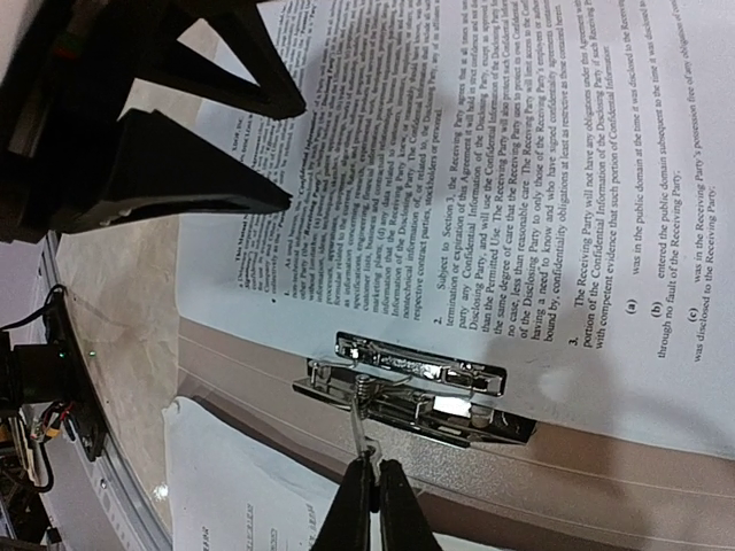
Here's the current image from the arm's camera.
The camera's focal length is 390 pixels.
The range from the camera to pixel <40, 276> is 433mm.
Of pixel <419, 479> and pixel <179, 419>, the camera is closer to pixel <419, 479>.
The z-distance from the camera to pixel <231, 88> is 129mm.
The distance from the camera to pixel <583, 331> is 114mm.
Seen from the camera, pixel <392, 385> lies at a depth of 145mm.
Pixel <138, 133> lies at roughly 70mm from the camera.
